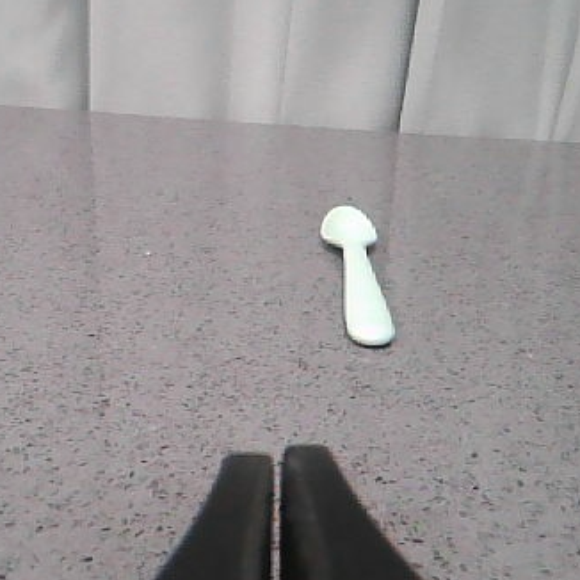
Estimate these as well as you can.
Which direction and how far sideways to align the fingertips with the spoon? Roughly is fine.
right 5cm

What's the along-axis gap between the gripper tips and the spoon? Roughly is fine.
39cm

